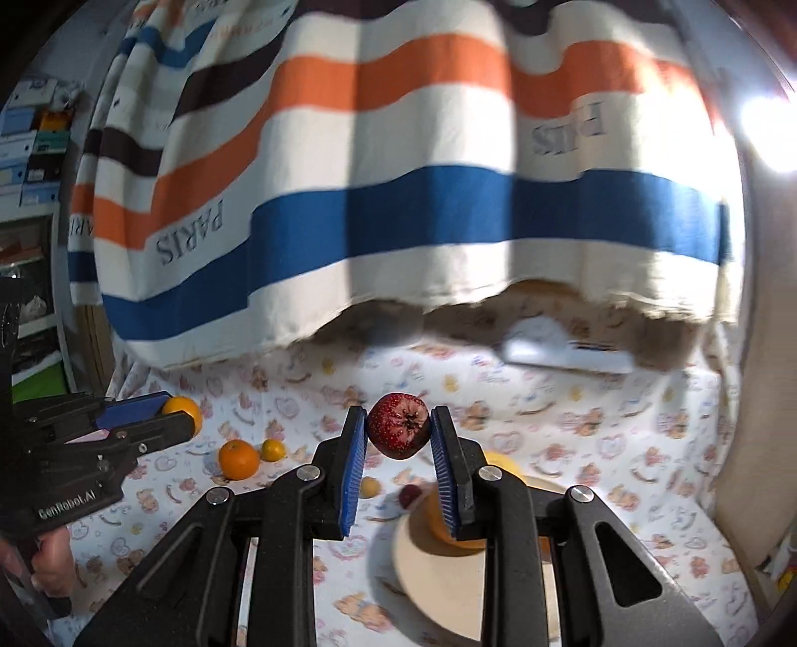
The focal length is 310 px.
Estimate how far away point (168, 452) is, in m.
0.310
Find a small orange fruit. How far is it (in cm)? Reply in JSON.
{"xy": [272, 450], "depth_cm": 33.0}
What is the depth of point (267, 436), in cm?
36.9
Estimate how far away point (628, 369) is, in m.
0.240
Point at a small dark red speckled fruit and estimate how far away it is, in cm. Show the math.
Pixel: (397, 423)
Opposite edges: (376, 447), (422, 401)
Span in pixels = √((422 - 376)² + (447 - 401)²) = 65 px
True span ≈ 2.5 cm
Depth = focal length · true span / span in pixels = 310 · 2.5 / 65 = 11.9 cm
